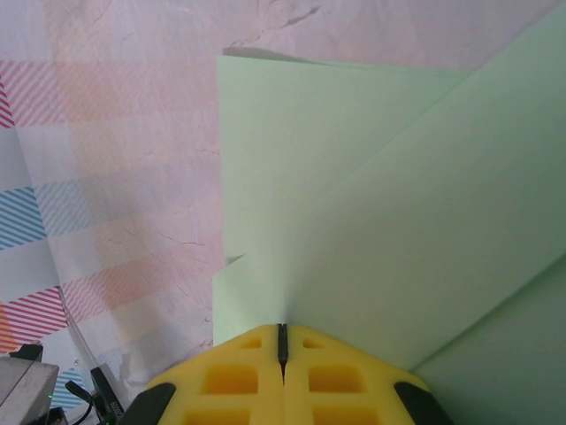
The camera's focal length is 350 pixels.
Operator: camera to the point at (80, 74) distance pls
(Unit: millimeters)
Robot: Close to 178 mm.
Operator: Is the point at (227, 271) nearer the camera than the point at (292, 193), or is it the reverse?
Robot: The point at (292, 193) is closer.
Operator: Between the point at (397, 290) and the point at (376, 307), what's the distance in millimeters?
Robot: ~7 mm
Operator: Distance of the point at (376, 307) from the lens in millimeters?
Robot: About 69 mm.
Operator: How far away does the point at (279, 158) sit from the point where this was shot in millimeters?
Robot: Roughly 79 mm from the viewpoint.
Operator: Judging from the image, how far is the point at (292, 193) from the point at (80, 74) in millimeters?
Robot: About 160 mm apart.
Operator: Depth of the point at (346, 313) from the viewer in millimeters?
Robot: Its depth is about 76 mm.
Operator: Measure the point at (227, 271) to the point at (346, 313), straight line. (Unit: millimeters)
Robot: It comes to 47 mm.
